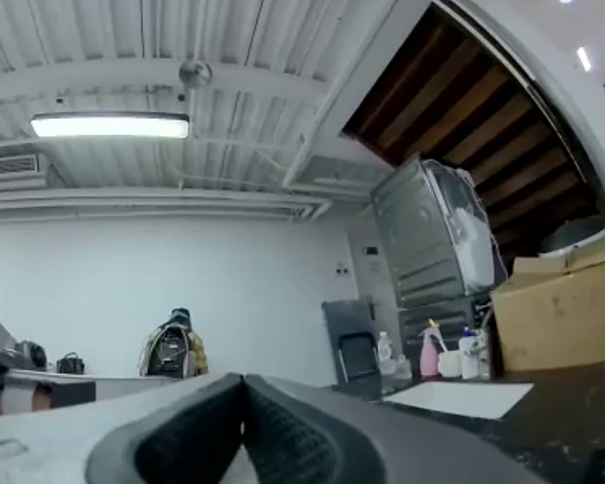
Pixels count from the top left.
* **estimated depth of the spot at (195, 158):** 2.3 metres
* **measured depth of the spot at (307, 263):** 3.1 metres
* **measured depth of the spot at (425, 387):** 0.8 metres
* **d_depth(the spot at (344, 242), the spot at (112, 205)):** 1.3 metres
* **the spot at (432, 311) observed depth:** 1.3 metres
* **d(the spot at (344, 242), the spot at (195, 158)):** 2.2 metres
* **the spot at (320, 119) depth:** 1.9 metres
